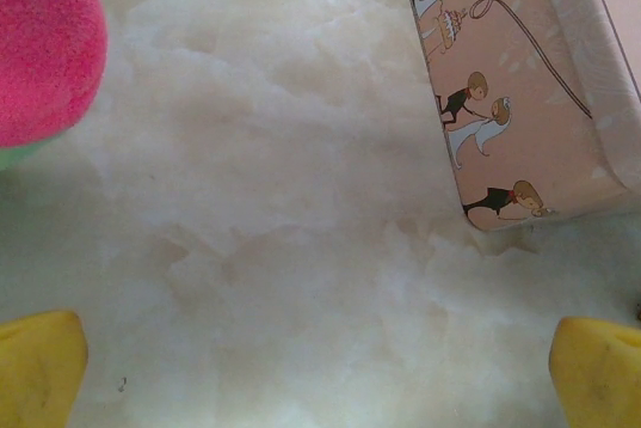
1. Looking at the photo, should the gripper move up or down to decrease its distance from the pink tin box @ (561, 43)?
Up.
2. Would advancing the gripper 4 cm along its pointing direction carry the fingertips beyond the point level with the pink tin box @ (561, 43)? Write 1 for yes and 0 for no.
0
3. As pictured, is the pink tin box @ (561, 43) to the right or the left of the gripper fingers?
Right.
